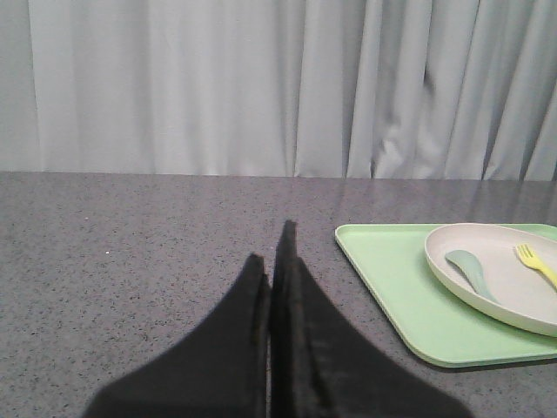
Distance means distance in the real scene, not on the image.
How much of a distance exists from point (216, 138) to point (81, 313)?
0.43 m

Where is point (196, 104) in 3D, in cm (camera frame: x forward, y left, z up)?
(74.4, 14.5, 14.7)

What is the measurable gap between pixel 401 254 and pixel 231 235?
0.23 metres

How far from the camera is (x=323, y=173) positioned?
84.3 centimetres

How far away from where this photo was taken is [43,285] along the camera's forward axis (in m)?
0.44

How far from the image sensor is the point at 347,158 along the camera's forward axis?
84.9 cm

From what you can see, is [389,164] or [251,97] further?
[389,164]

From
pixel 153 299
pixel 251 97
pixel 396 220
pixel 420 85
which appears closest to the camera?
pixel 153 299

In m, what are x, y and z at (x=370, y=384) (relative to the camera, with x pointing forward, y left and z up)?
(0.063, -0.013, -0.029)

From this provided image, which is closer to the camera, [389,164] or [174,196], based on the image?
[174,196]

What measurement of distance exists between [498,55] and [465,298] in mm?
581

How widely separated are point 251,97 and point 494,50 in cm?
47.8

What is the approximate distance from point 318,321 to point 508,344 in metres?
0.41

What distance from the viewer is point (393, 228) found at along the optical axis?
0.62 m

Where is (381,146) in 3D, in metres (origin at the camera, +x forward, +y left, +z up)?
(0.863, -0.207, 0.087)

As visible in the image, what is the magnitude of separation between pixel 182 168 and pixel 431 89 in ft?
1.65

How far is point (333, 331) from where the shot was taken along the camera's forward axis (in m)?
0.08

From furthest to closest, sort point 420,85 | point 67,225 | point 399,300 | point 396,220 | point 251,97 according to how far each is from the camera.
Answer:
point 420,85 → point 251,97 → point 396,220 → point 67,225 → point 399,300

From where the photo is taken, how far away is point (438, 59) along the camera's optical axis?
31.95 inches

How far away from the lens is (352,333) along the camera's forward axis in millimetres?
81

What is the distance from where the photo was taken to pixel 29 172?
2.370 ft

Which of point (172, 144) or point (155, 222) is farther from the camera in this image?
point (172, 144)

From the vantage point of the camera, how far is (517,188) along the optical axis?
888 millimetres
